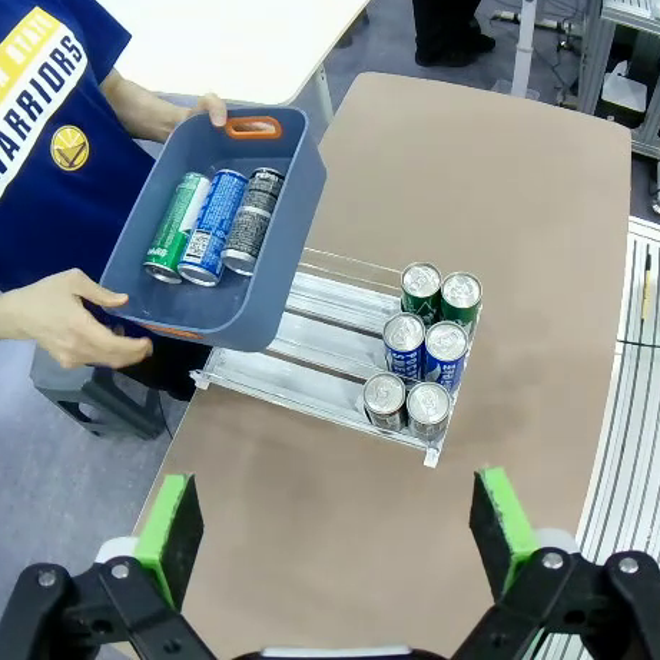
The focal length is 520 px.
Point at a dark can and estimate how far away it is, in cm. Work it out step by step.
Location: (418, 277)
Endpoints: (403, 294), (440, 294)
Apparent size = 440 − 403 = 37 px
True size ≈ 4.7 cm
Distance from the camera = focal length × true size / apparent size = 520 × 4.7 / 37 = 66.1 cm
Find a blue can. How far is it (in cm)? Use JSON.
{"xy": [199, 265], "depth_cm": 54.4}
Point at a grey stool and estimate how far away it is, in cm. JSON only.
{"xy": [92, 387], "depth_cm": 137.7}
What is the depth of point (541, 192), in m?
0.85
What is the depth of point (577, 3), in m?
2.49
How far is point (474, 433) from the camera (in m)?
0.69
